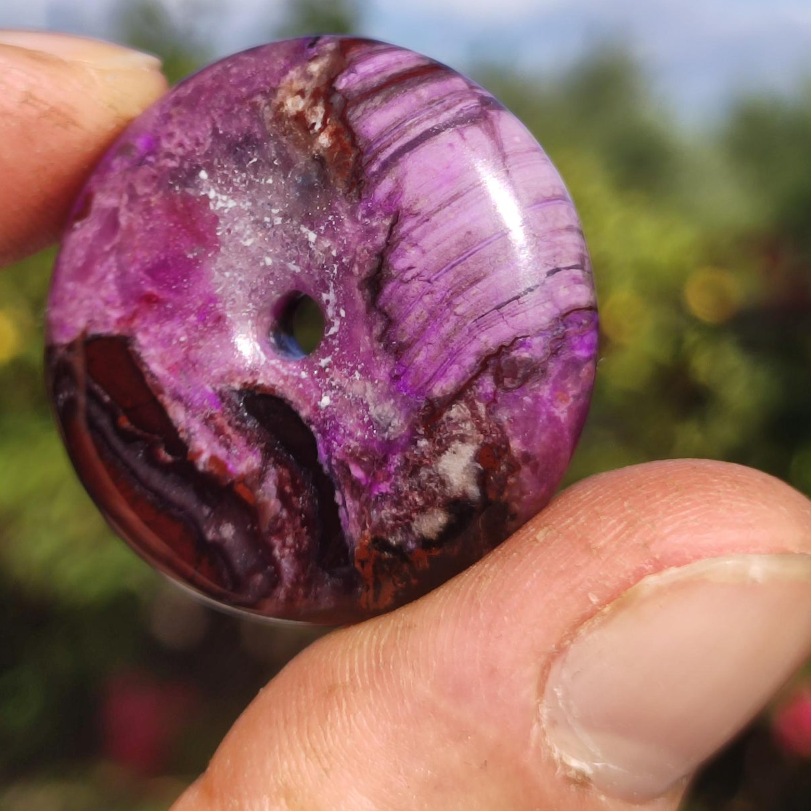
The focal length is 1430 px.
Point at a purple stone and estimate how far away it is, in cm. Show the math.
Position in the image: (388, 358)
Opposite edges: (254, 610), (383, 43)
Size in the image = sqrt((383 - 254)^2 + (610 - 43)^2) = 581 px
Physical size ≈ 3.4 cm
Distance = focal length * physical size / size in the image = 1430 * 3.4 / 581 = 8.4 cm
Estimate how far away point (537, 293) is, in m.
0.082
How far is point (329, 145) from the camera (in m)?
0.085
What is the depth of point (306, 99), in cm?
8.7
